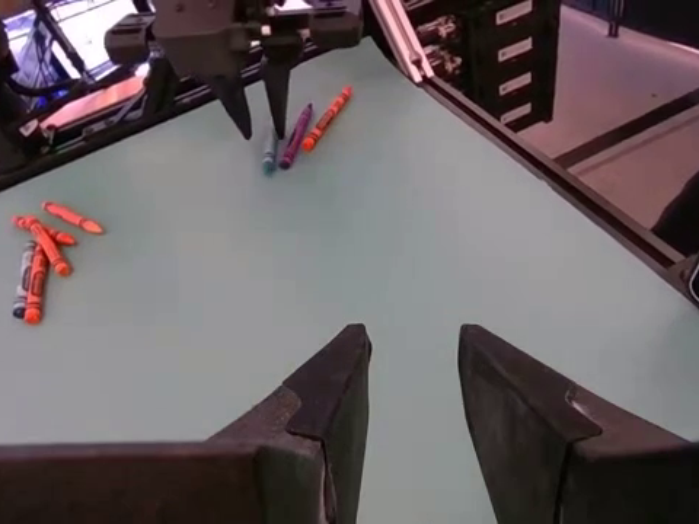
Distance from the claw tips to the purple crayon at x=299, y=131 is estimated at 0.325 m.
